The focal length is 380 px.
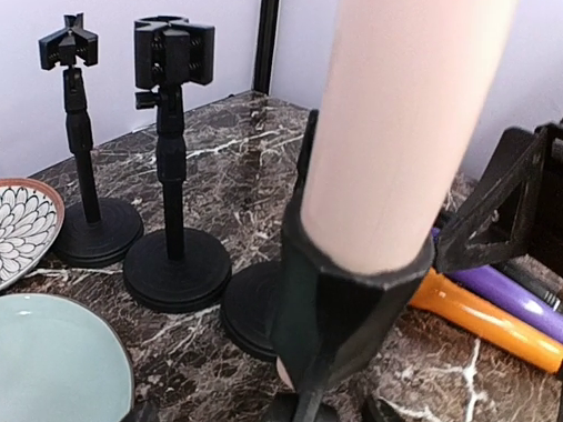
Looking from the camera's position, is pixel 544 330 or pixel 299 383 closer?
pixel 299 383

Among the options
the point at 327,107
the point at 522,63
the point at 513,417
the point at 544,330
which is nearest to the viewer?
the point at 327,107

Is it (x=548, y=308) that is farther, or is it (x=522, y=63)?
(x=522, y=63)

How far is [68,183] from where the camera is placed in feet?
1.52

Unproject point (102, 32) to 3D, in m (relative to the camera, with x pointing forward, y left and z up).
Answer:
(0.499, 0.270, 0.278)

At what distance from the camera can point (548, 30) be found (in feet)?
1.64

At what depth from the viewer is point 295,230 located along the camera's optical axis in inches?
3.41

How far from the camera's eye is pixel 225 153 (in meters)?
0.58

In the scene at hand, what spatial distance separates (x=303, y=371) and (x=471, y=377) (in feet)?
0.98

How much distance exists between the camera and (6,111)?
420 millimetres

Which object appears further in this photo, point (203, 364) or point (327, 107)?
point (203, 364)

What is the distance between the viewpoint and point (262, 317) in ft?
1.04

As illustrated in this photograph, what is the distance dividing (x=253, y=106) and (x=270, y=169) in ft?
0.84

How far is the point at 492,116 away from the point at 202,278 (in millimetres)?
602

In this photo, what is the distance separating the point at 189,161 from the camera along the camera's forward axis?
0.54 m

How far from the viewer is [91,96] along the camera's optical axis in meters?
0.54

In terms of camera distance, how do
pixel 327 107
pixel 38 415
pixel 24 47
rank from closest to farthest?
pixel 327 107 < pixel 38 415 < pixel 24 47

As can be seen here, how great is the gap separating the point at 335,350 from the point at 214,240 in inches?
12.57

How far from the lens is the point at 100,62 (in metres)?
0.52

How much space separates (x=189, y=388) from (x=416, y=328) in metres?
0.22

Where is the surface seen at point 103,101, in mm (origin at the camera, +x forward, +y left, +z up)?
(560, 288, 182)

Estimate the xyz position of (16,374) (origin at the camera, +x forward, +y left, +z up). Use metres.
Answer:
(0.233, 0.211, -0.132)

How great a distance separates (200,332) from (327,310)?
0.26 meters
